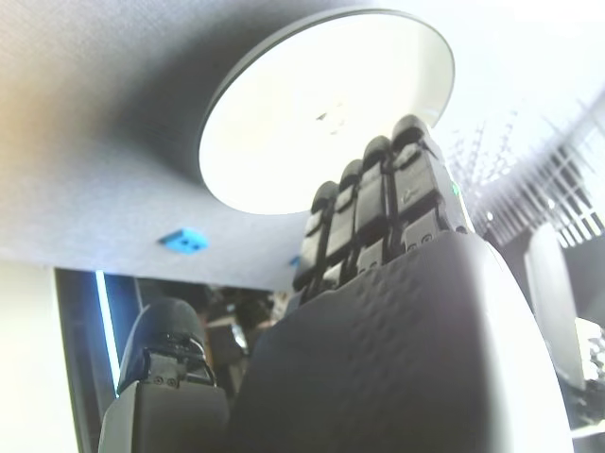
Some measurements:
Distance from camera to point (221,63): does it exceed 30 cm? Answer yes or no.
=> No.
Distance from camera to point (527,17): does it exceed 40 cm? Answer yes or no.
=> No.
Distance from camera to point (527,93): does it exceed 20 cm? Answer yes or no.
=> Yes.
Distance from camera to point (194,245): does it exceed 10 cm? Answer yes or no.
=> Yes.
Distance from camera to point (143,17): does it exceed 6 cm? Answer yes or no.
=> Yes.
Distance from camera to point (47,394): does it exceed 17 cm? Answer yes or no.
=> Yes.
